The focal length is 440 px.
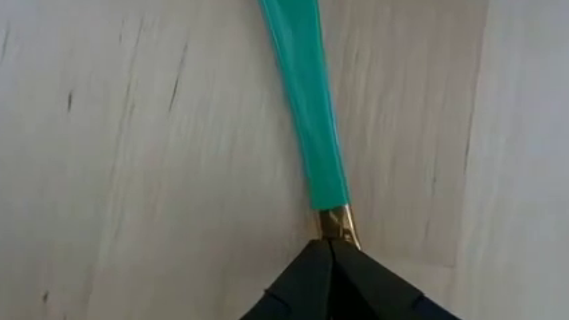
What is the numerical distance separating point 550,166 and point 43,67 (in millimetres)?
131

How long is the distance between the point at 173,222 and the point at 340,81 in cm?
5.3

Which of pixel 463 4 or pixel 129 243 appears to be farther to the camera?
pixel 463 4

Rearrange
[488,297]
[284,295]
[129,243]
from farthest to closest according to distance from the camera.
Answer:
[488,297], [129,243], [284,295]

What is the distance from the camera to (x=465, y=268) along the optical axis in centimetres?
11.3

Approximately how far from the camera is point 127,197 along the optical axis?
9.4cm

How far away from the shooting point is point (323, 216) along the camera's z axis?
10.2 centimetres

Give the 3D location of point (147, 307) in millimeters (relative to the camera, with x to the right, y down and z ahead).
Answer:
(-30, 32, 93)

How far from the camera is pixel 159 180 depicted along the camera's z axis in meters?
0.096

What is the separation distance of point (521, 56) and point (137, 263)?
0.374 feet

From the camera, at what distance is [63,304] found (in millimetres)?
89

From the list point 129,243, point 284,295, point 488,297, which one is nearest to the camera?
point 284,295

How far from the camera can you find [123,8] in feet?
0.320

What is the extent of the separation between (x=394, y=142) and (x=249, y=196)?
0.130 feet

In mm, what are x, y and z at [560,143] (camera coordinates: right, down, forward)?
(78, -4, 123)

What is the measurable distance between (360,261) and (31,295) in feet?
0.229

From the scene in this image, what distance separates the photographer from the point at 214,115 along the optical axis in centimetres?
10.1

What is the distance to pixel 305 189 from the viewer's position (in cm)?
10.4

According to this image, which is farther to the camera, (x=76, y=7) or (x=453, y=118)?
(x=453, y=118)

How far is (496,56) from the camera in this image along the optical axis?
0.394ft

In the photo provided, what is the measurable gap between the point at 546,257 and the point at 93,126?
12.2cm

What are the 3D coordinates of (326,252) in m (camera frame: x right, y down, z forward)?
(0.009, 0.020, 0.095)

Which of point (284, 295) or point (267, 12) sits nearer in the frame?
point (284, 295)
